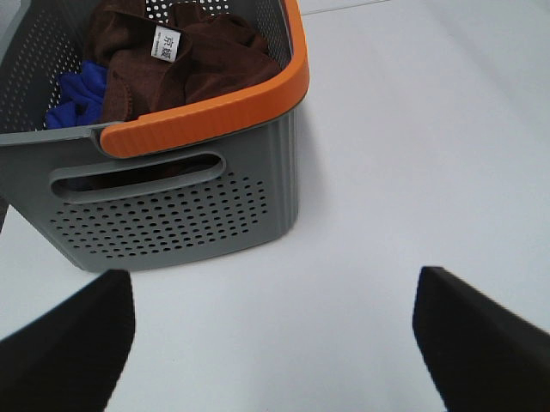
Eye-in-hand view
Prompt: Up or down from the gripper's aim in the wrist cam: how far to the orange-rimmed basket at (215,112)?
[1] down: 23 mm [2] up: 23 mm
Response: 2

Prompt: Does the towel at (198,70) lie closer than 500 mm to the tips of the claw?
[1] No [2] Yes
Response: 2

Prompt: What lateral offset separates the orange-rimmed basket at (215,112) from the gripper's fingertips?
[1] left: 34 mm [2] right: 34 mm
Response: 1

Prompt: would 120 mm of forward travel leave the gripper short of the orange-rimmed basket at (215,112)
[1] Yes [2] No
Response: 1

